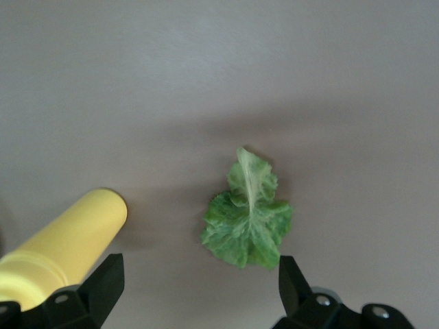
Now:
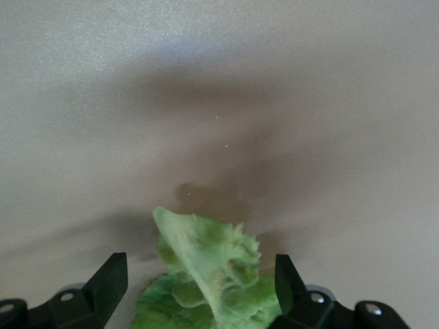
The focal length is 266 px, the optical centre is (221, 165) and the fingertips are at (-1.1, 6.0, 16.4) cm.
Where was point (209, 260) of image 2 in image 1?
[255, 177]
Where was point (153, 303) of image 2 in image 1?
[217, 206]
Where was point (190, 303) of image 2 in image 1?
[239, 204]
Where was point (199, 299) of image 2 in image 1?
[244, 202]
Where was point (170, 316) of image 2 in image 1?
[225, 213]
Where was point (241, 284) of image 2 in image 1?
[266, 197]
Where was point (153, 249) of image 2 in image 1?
[225, 175]
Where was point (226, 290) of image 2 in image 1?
[257, 201]
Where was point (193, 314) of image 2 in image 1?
[237, 214]
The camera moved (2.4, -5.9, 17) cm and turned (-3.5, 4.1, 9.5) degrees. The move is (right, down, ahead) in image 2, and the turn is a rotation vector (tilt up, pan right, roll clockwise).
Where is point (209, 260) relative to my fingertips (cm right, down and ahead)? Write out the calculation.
Match in image 1: (255, 177)
Lens distortion: small
Without the rotation = (255, 177) rotated by (3.5, -4.1, -9.5) degrees = (236, 157)
Parallax in y = 157 - 260 = -103 px
Pixels from centre = 157 - 165 = -8 px
Depth = (focal length × move down - pixels from centre × move ahead) / parallax = (266 × (-5.9) - (-8) × 17) / (-103) = (-1569.4 - (-136)) / (-103) = -1433.4 / (-103) = 13.9 cm
Right of the camera = (x - centre x) × depth / focal length = (209 - 221) × 13.9 / 266 = -0.6 cm
Down from the camera = (y - centre y) × depth / focal length = (260 - 165) × 13.9 / 266 = 5.0 cm
From the fingertips = (right, down, depth) - fingertips = (-0.6, 5.0, 13.9) - (-1.1, 6.0, 16.4) = (0.5, -1.0, -2.5) cm
Would the fingertips close on that exact spot? maybe
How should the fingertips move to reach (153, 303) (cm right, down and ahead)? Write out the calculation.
Match in image 1: (217, 206)
Lens distortion: small
Without the rotation = (217, 206) rotated by (3.5, -4.1, -9.5) degrees = (204, 191)
Parallax in y = 191 - 303 = -112 px
Pixels from centre = 191 - 165 = 26 px
Depth = (focal length × move down - pixels from centre × move ahead) / parallax = (266 × (-5.9) - 26 × 17) / (-112) = (-1569.4 - 442) / (-112) = -2011.4 / (-112) = 18.0 cm
Right of the camera = (x - centre x) × depth / focal length = (153 - 221) × 18.0 / 266 = -4.6 cm
Down from the camera = (y - centre y) × depth / focal length = (303 - 165) × 18.0 / 266 = 9.3 cm
From the fingertips = (right, down, depth) - fingertips = (-4.6, 9.3, 18.0) - (-1.1, 6.0, 16.4) = (-3.5, 3.3, 1.6) cm
Would the fingertips close on that exact spot? no
